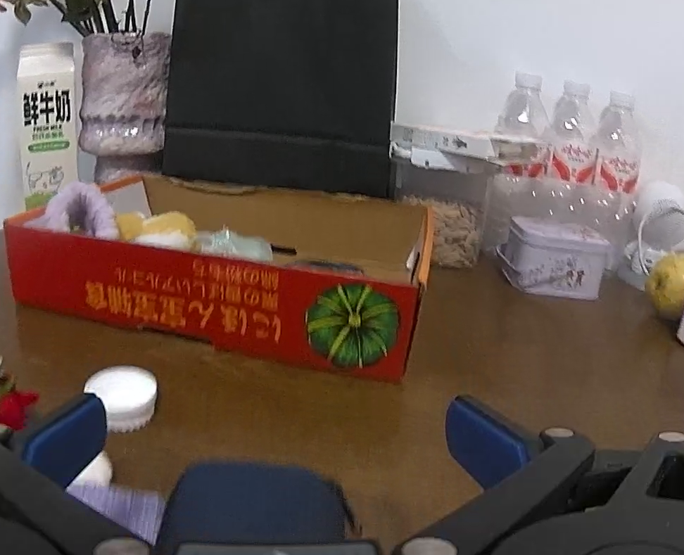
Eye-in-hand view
### Which of the spot at pixel (217, 281) and the spot at pixel (156, 26) is the camera farther from?
Options: the spot at pixel (156, 26) | the spot at pixel (217, 281)
the spot at pixel (156, 26)

### is the spot at pixel (522, 151) closer than 100 cm to the camera
Options: No | Yes
Yes

### what is distance between the spot at pixel (334, 447) and the spot at pixel (573, 103)
Options: 123.5 cm | 78.9 cm | 50.4 cm | 32.2 cm
50.4 cm

### Depth check: is the spot at pixel (597, 311) in front of the spot at pixel (334, 447) from the camera's point of view?
Options: Yes | No
No

### How far away from the viewer does the spot at pixel (290, 59) sit?
Options: 50.7 cm | 30.9 cm
50.7 cm

### From this vantage point, how far off is the spot at pixel (573, 103)?
Options: 56.1 cm | 110.1 cm | 216.1 cm | 424.1 cm
56.1 cm

